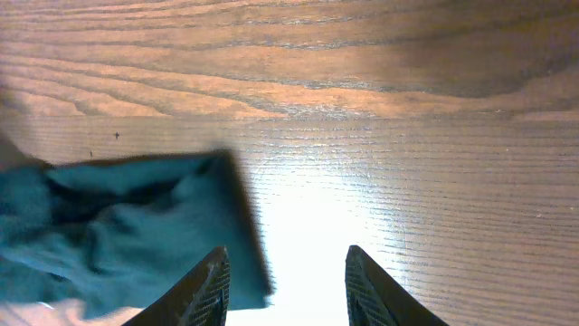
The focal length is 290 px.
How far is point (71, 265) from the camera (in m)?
0.282
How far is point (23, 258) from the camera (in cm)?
30.2
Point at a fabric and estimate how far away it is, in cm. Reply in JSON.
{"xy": [111, 227], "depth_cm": 26.4}
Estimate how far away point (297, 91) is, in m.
0.205
